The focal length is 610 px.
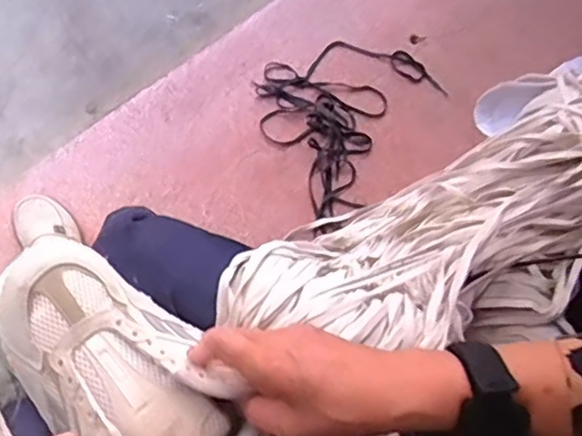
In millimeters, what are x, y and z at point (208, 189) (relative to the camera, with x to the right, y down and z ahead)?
(-133, -46, 970)

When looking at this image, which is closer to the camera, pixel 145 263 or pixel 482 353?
pixel 482 353

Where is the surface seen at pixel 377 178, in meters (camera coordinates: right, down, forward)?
(0.135, -0.064, 1.028)

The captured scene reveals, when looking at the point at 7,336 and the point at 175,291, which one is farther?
the point at 175,291

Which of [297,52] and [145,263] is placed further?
[297,52]

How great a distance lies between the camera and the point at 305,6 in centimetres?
113.0

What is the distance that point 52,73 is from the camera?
38.85 inches

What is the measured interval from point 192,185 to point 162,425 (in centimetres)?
60.9

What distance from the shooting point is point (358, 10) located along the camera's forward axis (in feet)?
3.818

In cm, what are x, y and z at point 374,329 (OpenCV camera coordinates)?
(6.1, 8.4, 48.5)

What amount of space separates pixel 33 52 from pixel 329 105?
1.689ft

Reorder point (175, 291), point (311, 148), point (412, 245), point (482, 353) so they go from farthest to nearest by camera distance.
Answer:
point (311, 148)
point (412, 245)
point (175, 291)
point (482, 353)

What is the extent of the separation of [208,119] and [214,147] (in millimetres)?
51

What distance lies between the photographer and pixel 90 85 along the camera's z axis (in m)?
0.990

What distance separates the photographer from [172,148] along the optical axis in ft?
3.193

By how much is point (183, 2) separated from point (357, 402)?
2.956ft

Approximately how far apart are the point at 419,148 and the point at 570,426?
745mm

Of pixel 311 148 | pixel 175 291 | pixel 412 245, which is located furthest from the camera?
pixel 311 148

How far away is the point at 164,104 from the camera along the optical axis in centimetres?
99.3

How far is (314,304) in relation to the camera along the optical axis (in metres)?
0.485

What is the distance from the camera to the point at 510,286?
0.686m

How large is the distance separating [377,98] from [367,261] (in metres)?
0.498

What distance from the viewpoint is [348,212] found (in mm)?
997
